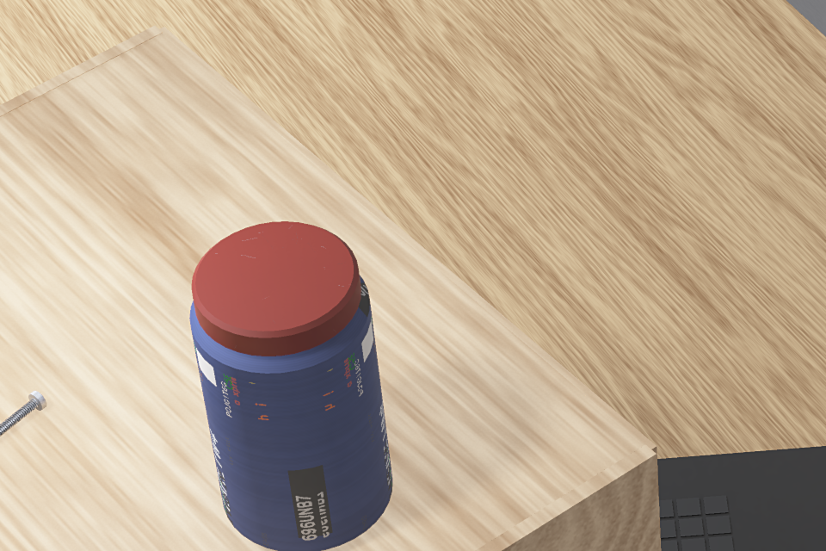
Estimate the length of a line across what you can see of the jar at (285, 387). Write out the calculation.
Actual span ≈ 7.7 cm
Edge pixels: (204, 401), (378, 372)
Span in the image = sqrt((378 - 204)^2 + (401 - 372)^2) = 176 px
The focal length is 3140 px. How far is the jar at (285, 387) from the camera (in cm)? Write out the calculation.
Distance from the camera = focal length * actual span / span in the image = 3140 * 7.7 / 176 = 137.4 cm
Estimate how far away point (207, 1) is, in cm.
267.2
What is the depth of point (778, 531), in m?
2.170
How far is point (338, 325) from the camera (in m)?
1.327
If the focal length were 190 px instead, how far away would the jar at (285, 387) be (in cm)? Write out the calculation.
Distance from the camera = focal length * actual span / span in the image = 190 * 7.7 / 176 = 8.3 cm
